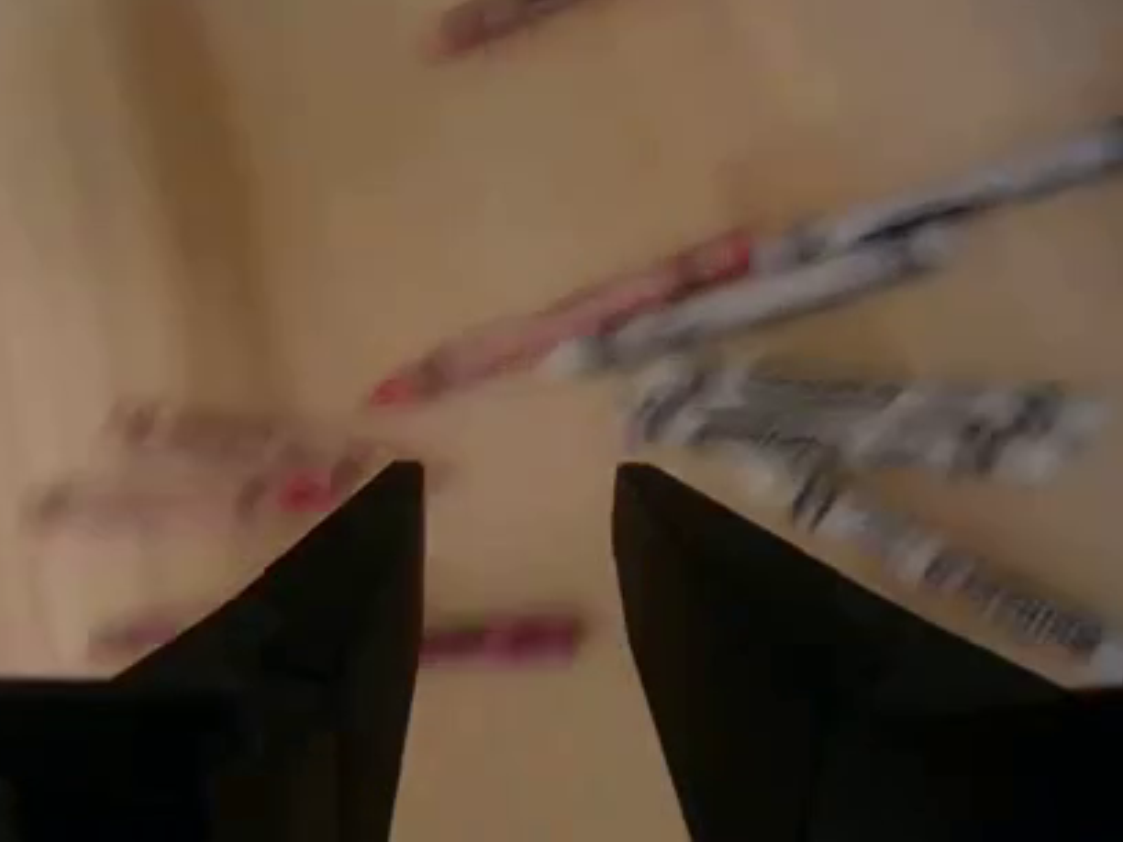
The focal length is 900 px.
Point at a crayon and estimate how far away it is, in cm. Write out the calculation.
Pixel: (766, 301)
Edge pixels: (543, 365), (947, 245)
Size in pixels = √((947 - 543)² + (365 - 245)²) = 421 px
Real size ≈ 8.4 cm
Depth = focal length · real size / size in pixels = 900 · 8.4 / 421 = 18.0 cm
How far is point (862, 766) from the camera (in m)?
0.057
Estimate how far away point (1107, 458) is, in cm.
16.2
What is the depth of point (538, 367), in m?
0.200
